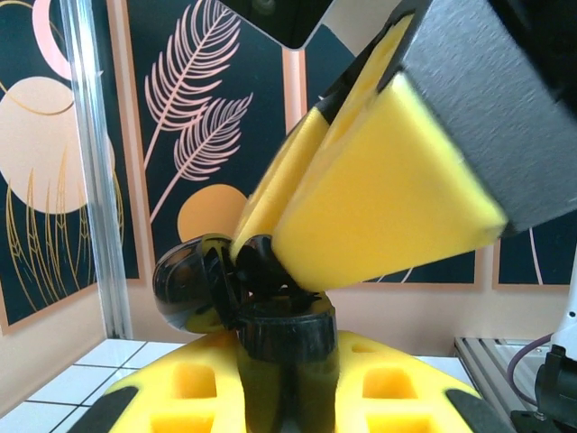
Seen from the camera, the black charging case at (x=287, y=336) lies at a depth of 0.06 meters.
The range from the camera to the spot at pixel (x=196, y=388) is 0.07 meters.
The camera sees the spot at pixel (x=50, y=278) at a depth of 0.65 meters.
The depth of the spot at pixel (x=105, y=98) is 0.74 meters.
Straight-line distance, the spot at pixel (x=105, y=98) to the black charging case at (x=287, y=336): 0.82 meters.
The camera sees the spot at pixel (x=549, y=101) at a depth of 0.07 meters.
